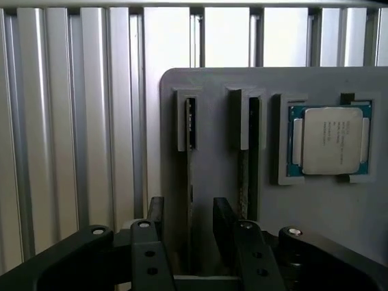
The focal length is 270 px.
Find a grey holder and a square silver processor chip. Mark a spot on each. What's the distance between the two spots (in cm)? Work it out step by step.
Grey holder: pixel (217, 125), depth: about 17.7 cm
Square silver processor chip: pixel (329, 138), depth: about 16.6 cm
Gap across the image: about 6.9 cm
Depth gap = 17.7 - 16.6 = 1.1 cm
Distance = sqrt(gap across the image^2 + depth gap^2) = sqrt(6.9^2 + 1.1^2) = 7.0 cm
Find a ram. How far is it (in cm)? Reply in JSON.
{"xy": [189, 172], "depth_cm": 16.0}
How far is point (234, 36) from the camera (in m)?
0.180
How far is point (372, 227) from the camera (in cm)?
18.9
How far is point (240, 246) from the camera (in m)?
0.092
